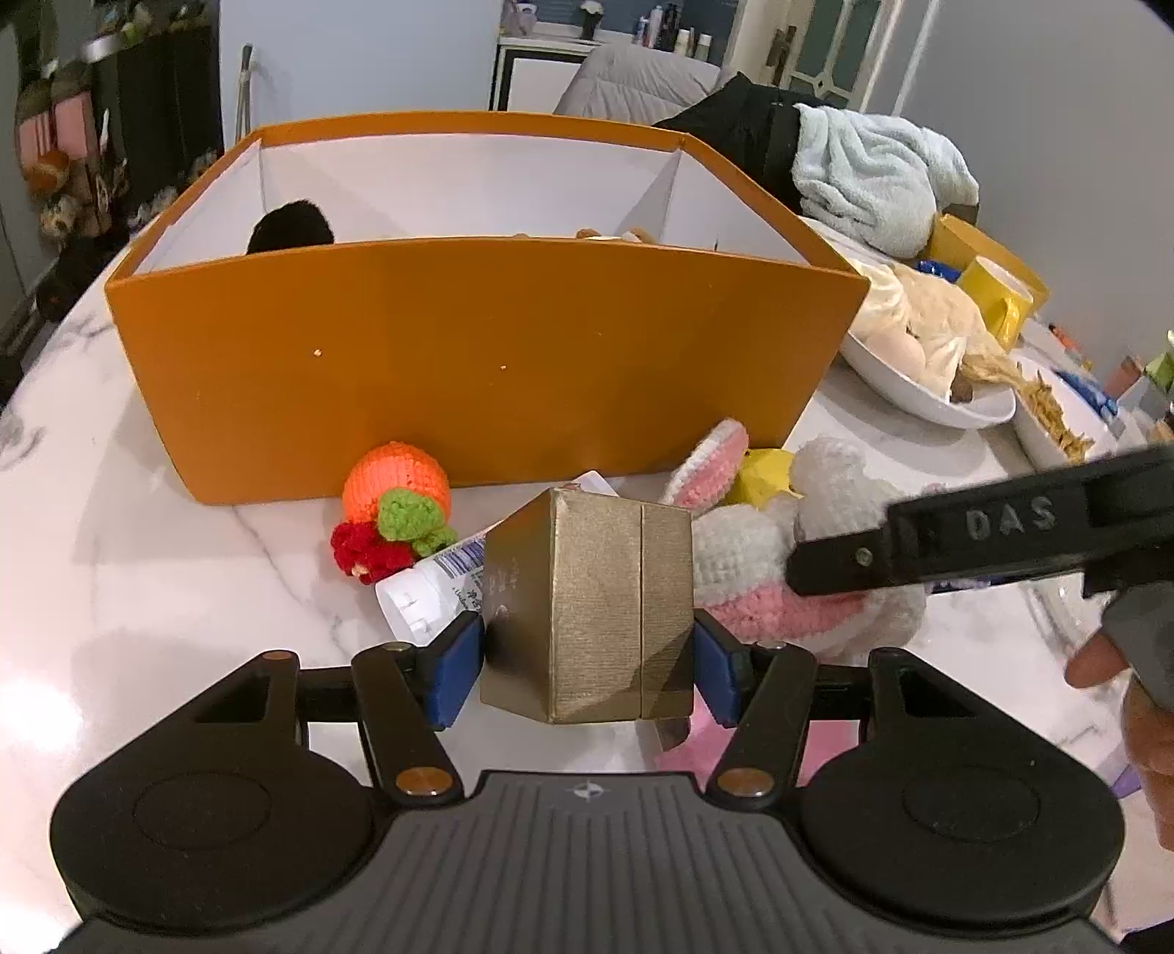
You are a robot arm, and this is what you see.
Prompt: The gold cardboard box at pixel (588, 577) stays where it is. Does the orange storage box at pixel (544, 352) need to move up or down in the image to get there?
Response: down

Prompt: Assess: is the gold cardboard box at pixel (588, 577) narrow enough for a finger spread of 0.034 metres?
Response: no

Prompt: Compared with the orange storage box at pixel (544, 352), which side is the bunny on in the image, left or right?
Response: right

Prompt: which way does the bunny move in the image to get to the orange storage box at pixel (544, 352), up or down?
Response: up

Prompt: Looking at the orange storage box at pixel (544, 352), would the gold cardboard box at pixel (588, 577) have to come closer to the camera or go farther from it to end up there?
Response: farther

